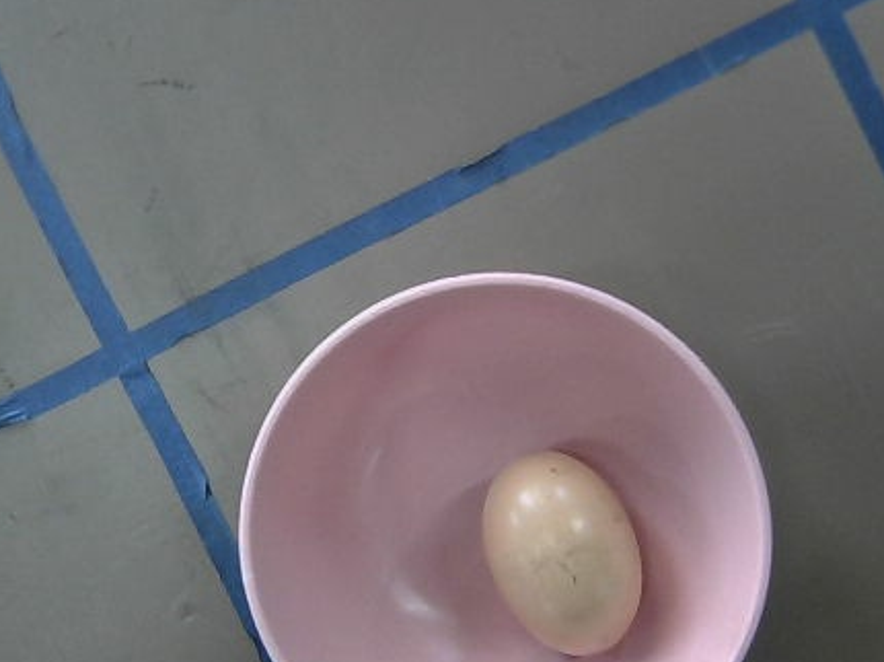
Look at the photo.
Suppose the egg near (562, 549) exactly fills one box and the pink bowl near (471, 371) exactly fills another. Which box holds the egg near (562, 549), the bigger box or the smaller box?
(A) the bigger box (B) the smaller box
Answer: B
A snug case is made for the pink bowl near (471, 371) and another for the egg near (562, 549). Which case should the gripper reach for to store the pink bowl near (471, 371), the bigger box or the smaller box?
(A) the smaller box (B) the bigger box
Answer: B
